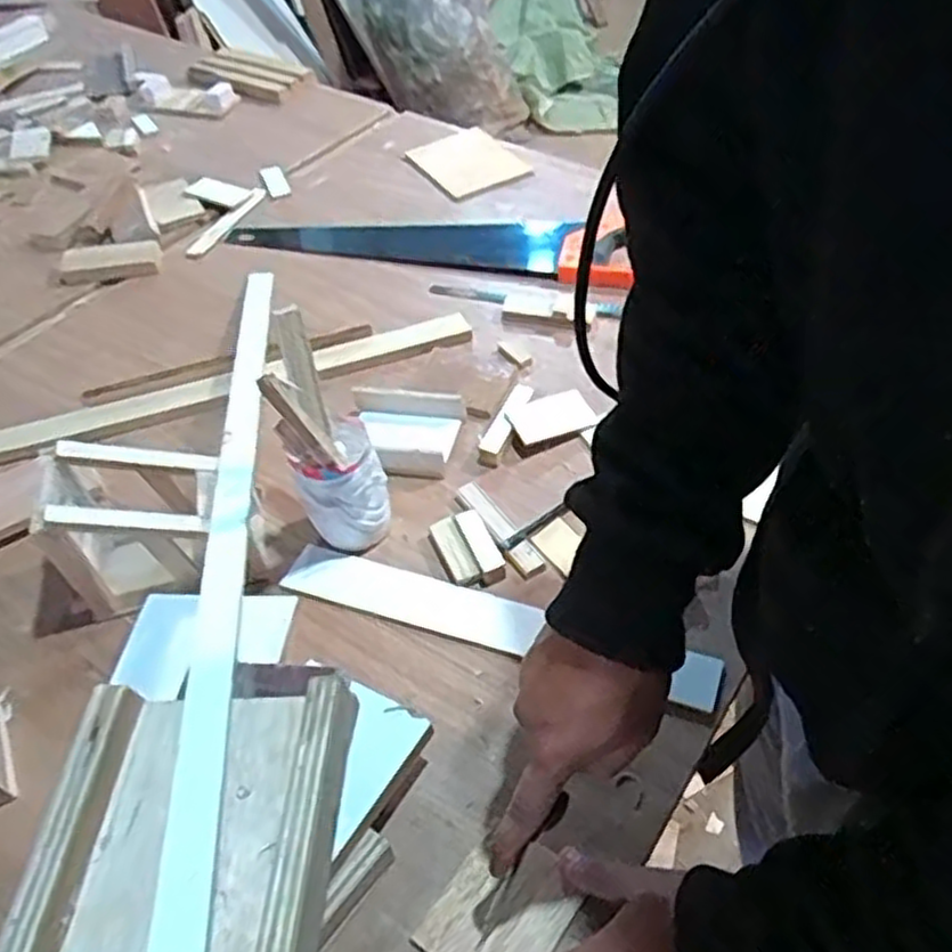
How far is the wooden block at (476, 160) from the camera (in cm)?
104.5
